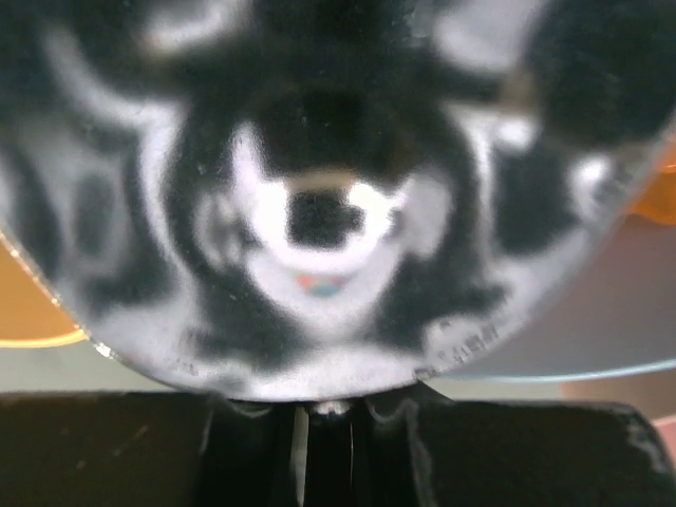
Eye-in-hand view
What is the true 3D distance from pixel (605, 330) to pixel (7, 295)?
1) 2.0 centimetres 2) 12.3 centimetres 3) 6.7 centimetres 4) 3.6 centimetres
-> 2
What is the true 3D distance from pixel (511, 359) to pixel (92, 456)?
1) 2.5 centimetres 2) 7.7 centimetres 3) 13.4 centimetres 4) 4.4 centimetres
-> 2
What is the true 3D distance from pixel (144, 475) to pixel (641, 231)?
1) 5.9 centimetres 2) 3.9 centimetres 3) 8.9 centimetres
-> 3
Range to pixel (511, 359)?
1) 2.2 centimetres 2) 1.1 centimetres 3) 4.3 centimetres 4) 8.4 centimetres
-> 4
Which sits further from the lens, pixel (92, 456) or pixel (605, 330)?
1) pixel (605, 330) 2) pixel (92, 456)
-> 1
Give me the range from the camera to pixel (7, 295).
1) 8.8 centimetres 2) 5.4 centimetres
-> 1
